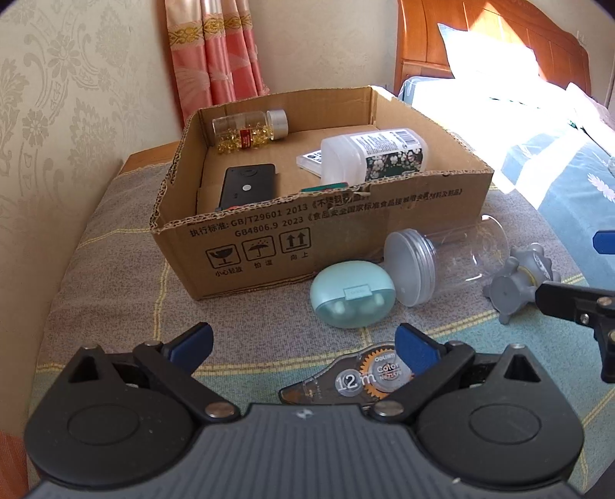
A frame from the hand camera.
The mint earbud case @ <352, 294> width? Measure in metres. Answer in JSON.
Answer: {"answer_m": 0.058}
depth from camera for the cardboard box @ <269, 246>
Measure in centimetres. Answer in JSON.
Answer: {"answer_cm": 18.3}
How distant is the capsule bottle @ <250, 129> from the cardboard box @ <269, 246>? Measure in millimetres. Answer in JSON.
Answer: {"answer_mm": 201}
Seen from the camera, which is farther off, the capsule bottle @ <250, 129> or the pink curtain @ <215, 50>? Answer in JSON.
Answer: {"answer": "pink curtain"}
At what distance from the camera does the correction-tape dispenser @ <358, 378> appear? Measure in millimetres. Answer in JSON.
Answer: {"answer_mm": 163}
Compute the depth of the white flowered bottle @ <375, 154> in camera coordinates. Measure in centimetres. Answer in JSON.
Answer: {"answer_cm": 19.8}
